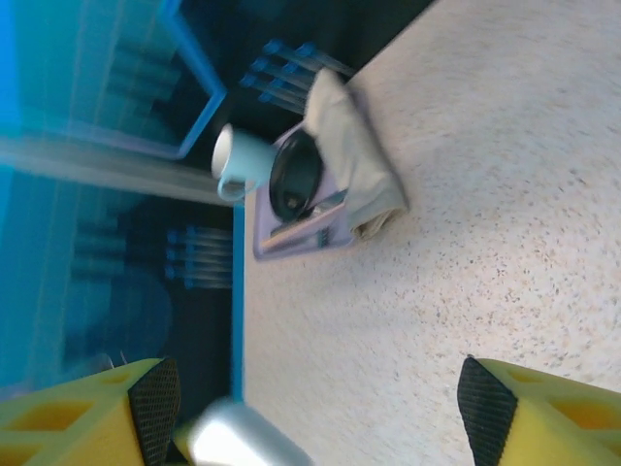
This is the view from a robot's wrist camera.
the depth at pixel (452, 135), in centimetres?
38.9 cm.
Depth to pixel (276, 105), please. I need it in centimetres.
60.9 cm.
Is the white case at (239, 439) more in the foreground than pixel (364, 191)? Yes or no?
Yes.
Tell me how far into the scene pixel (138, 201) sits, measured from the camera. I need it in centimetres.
77.2 cm.
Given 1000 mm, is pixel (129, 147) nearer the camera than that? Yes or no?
Yes.
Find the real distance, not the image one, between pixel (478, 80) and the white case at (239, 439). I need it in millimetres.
374 mm.
